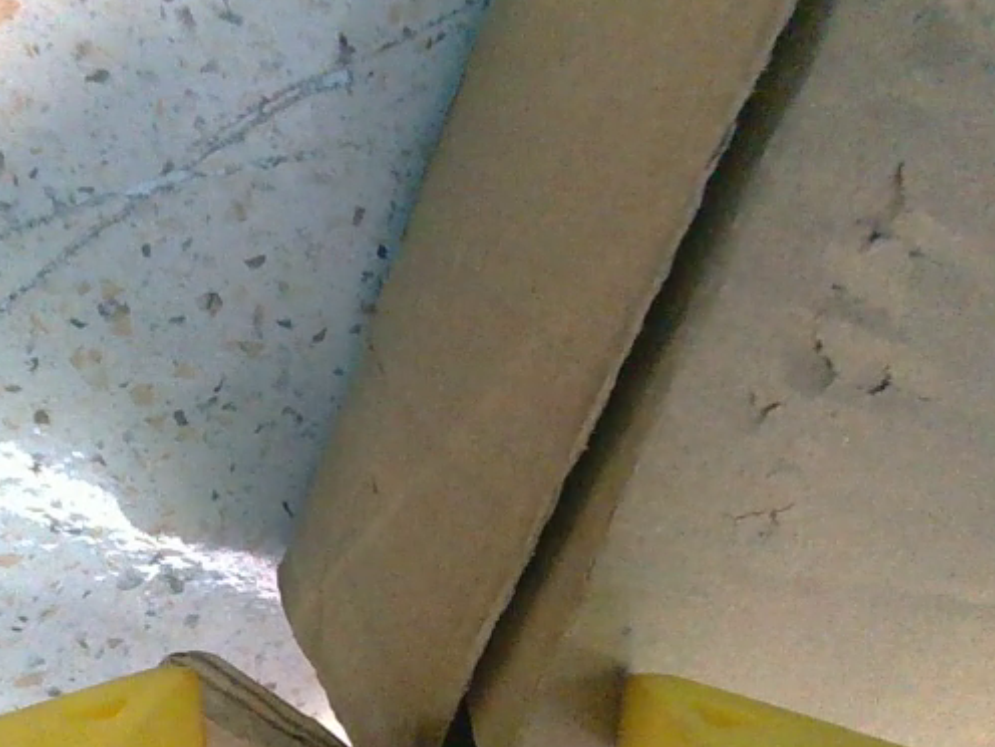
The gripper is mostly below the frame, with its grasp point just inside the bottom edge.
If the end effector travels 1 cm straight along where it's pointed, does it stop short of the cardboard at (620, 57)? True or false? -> true
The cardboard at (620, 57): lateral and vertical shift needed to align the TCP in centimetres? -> 2.1 to the right, then 7.0 up
